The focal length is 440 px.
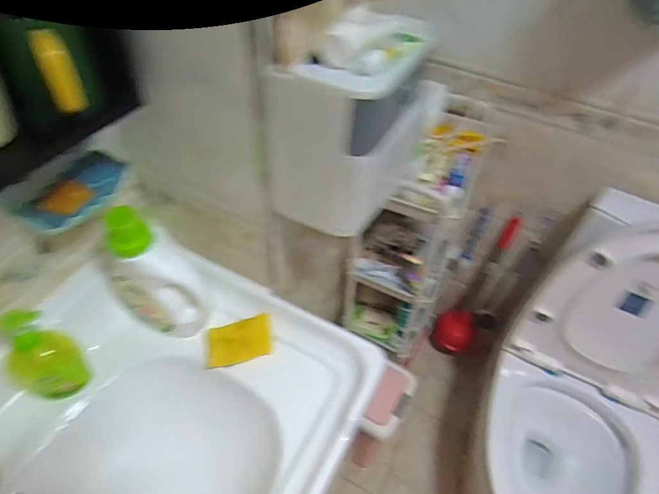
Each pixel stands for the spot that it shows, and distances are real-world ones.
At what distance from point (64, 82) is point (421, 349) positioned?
4.441ft

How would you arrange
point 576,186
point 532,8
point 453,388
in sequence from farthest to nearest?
point 453,388
point 576,186
point 532,8

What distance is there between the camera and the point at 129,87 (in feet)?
1.681

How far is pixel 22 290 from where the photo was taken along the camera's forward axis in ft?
2.037

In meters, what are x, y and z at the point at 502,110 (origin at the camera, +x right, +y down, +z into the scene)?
(0.380, -0.300, 0.961)

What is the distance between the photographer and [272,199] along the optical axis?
589 mm

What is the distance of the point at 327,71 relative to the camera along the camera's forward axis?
44.5cm

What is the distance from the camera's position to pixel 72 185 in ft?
1.992

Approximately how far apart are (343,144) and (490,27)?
0.582 metres

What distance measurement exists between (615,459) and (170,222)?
1159 millimetres

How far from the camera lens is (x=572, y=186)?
1.043m

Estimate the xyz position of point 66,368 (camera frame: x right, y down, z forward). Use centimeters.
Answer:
(-36.4, 16.9, 60.7)

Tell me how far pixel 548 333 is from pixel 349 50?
90.6cm

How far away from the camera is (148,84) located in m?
0.553

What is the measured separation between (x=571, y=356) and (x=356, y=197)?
82.0cm

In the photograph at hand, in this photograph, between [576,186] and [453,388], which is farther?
[453,388]

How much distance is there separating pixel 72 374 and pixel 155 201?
0.275m

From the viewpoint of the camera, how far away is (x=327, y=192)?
21.86 inches

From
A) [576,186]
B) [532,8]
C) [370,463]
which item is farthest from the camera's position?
[370,463]

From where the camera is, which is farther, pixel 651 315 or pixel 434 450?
pixel 434 450

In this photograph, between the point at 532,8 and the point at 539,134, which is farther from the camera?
the point at 539,134

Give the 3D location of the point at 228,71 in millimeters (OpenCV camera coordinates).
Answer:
(-109, -188, 469)

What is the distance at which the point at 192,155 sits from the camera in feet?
1.989
